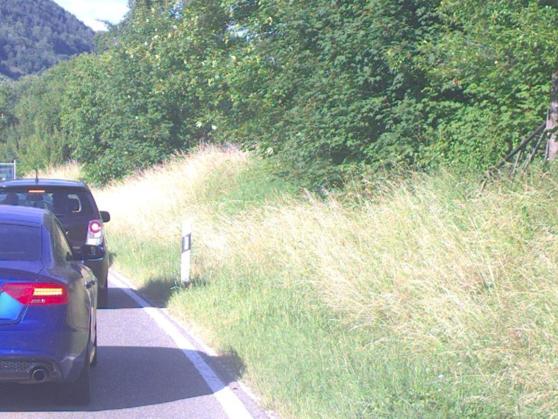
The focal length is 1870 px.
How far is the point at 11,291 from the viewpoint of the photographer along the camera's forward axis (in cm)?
1184

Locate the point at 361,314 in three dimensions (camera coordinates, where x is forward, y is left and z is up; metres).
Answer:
(18.45, -0.81, -1.03)

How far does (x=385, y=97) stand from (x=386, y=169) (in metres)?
1.43

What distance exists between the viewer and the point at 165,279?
2810 centimetres

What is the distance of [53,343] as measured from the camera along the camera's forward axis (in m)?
11.8

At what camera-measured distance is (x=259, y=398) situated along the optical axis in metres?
13.7

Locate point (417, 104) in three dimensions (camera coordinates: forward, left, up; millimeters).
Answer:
(34198, -2519, 1907)

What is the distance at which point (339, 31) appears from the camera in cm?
3492

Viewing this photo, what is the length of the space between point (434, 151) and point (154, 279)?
8.18 metres

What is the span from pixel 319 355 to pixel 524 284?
290 centimetres

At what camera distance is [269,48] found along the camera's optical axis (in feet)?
147

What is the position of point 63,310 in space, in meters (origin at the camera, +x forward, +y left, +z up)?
(11.98, 1.39, -0.64)

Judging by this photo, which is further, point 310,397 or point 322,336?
point 322,336

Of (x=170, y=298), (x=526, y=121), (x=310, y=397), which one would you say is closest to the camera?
(x=310, y=397)

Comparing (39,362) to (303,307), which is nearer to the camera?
(39,362)

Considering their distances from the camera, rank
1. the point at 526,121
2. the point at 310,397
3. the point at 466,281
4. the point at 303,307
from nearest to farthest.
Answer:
the point at 310,397 → the point at 466,281 → the point at 303,307 → the point at 526,121

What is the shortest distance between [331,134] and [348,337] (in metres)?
19.1

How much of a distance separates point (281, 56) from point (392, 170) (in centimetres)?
379

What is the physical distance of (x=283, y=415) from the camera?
12.7 m

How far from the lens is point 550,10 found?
22.3 m

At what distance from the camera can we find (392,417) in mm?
11439

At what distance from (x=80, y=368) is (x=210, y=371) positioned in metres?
3.57

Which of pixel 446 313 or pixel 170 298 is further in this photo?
pixel 170 298
